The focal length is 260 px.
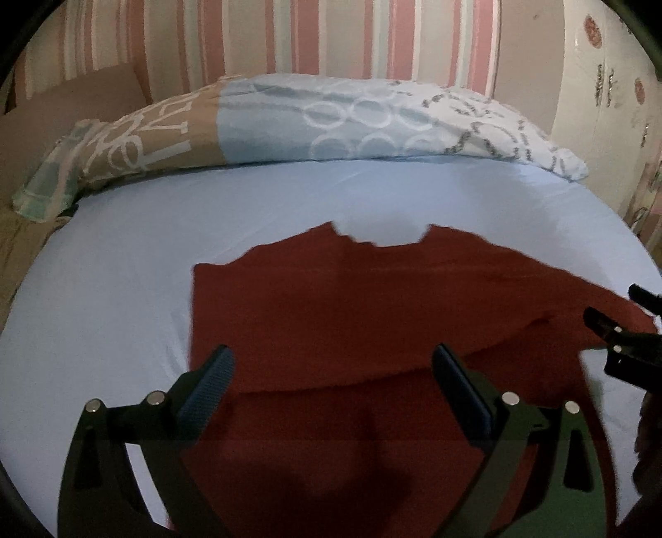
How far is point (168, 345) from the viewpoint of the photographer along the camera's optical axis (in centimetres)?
21.3

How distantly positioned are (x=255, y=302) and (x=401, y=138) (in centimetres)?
46.0

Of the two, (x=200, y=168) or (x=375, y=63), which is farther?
(x=375, y=63)

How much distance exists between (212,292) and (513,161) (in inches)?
29.70

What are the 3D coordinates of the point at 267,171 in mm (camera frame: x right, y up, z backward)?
(-133, 209, -484)

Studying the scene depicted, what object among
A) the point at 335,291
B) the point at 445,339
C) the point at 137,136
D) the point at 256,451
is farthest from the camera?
the point at 137,136

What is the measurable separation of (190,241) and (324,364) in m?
0.265

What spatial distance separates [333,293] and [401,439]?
0.493 feet

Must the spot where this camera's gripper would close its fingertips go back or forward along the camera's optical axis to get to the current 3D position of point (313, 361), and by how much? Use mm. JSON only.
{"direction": "forward", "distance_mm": 72}

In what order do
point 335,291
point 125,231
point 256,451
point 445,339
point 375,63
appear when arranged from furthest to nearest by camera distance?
point 375,63 > point 125,231 > point 335,291 > point 445,339 > point 256,451

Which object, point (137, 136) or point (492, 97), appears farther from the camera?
point (492, 97)

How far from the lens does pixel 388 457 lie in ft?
0.477

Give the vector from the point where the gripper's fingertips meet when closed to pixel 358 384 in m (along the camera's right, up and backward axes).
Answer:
(0.021, -0.054, -0.058)

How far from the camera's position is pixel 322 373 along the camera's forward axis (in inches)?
7.70

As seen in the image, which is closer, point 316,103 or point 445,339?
point 445,339

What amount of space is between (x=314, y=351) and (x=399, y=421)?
92 mm

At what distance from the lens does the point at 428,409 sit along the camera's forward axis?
0.561ft

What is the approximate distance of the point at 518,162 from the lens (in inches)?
20.57

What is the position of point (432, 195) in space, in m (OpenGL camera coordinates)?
(0.179, 0.136, -0.413)

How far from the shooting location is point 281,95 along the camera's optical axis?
1.534 ft

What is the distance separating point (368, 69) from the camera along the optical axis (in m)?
1.075

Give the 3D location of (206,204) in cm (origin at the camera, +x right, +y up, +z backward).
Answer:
(-22.0, 12.0, -39.9)

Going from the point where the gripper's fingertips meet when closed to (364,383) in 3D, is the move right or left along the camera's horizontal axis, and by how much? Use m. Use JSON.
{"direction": "right", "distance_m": 0.026}

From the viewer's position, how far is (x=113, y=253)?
0.315 metres

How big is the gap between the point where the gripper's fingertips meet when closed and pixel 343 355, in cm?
8.5

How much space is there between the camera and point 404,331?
0.733ft

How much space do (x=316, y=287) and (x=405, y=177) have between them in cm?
32.8
